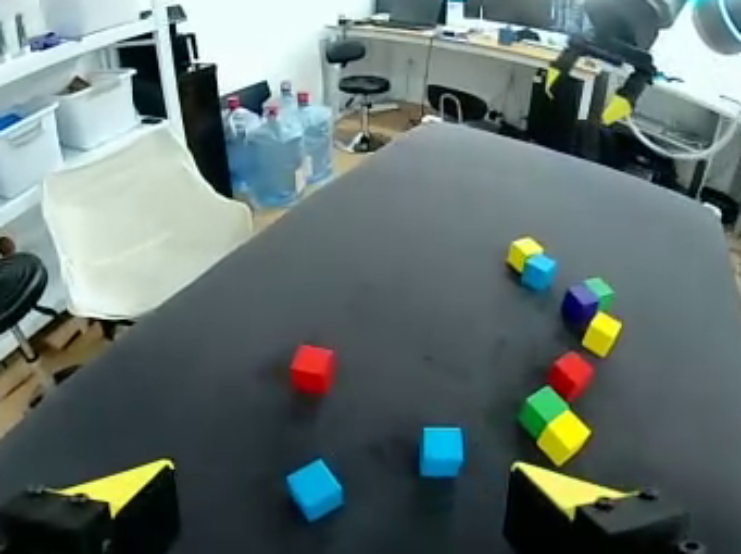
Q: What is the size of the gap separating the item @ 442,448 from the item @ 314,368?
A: 100 mm
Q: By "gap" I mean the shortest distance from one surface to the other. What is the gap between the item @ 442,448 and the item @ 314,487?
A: 63 mm
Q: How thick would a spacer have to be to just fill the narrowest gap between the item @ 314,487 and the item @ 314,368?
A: 86 mm
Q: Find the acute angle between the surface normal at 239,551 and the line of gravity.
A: 0°
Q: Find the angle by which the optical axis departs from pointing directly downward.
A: 52°
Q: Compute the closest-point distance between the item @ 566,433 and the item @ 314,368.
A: 191 mm
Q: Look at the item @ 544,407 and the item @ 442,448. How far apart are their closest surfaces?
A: 63 mm
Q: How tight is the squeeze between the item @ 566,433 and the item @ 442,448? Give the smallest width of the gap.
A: 74 mm
